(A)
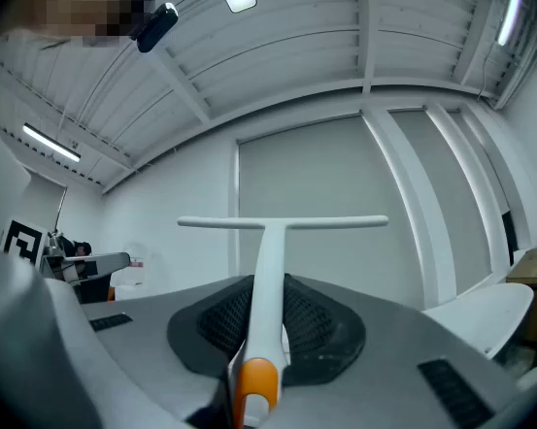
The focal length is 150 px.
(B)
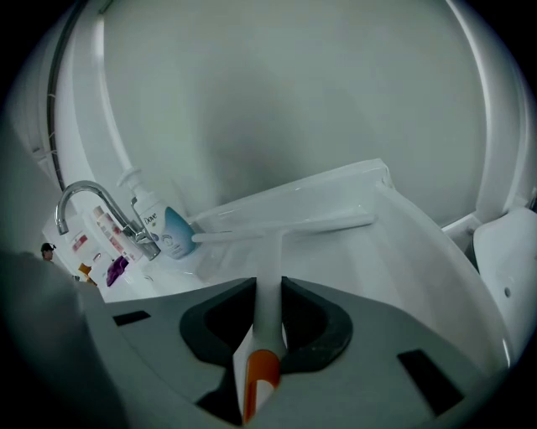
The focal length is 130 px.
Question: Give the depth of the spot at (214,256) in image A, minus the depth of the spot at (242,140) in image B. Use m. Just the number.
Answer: 0.921

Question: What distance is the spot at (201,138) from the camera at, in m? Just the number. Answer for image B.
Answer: 0.286

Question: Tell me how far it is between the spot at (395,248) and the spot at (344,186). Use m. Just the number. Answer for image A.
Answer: 0.677

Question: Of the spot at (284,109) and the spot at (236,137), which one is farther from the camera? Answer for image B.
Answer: spot at (236,137)

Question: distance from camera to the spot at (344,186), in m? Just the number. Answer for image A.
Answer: 1.197

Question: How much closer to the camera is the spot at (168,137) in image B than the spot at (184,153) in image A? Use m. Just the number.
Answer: 1.506

